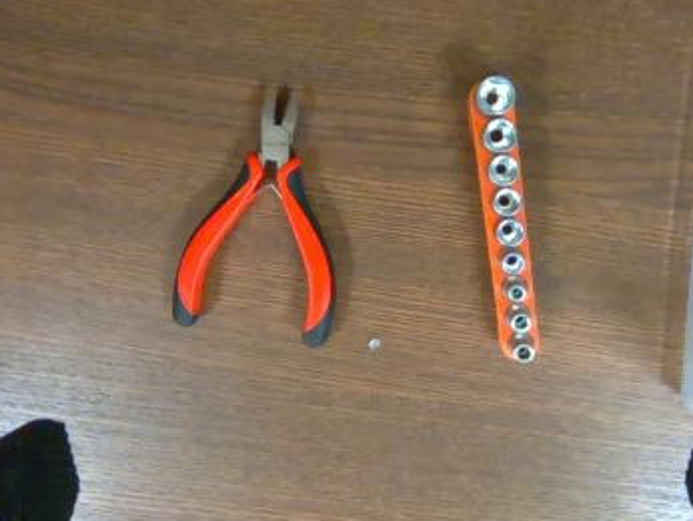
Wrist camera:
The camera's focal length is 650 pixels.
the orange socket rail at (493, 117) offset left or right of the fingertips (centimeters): right by 4.4
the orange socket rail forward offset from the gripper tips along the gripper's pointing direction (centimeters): 18.7
